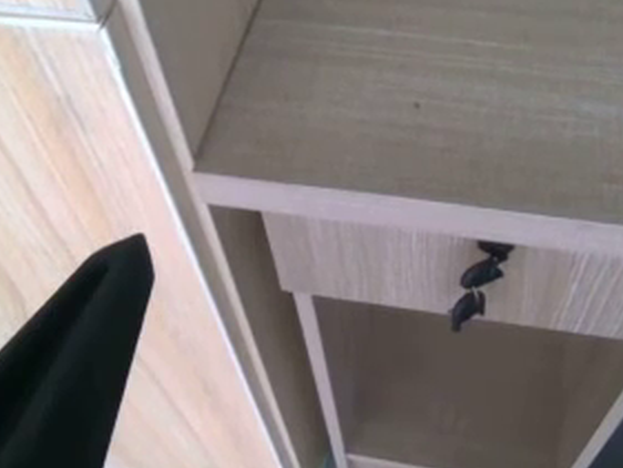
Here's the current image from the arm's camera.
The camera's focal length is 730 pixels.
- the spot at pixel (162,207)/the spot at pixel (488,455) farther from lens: spot at pixel (488,455)
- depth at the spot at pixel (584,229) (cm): 37
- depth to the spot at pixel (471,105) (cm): 41
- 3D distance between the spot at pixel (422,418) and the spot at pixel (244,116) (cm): 59
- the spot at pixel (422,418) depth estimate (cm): 90
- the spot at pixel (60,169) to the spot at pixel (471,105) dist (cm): 23
